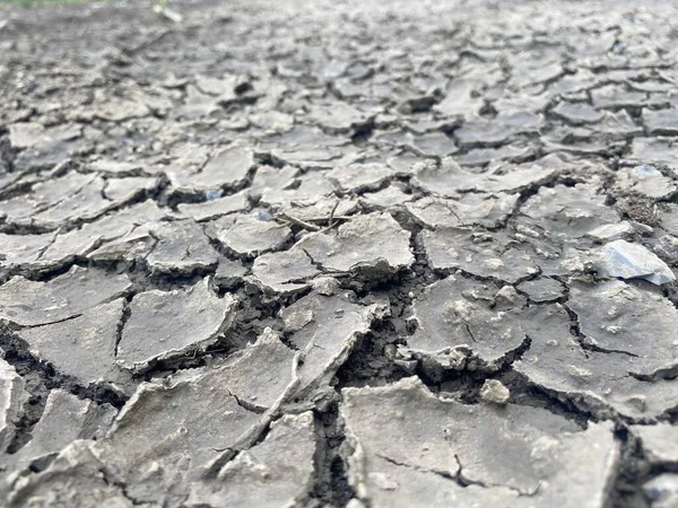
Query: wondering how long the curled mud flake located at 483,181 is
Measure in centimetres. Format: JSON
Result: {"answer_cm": 11.1}
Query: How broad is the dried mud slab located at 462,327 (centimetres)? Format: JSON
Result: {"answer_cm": 6.8}
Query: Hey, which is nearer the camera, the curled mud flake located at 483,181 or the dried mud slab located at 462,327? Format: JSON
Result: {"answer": "dried mud slab"}
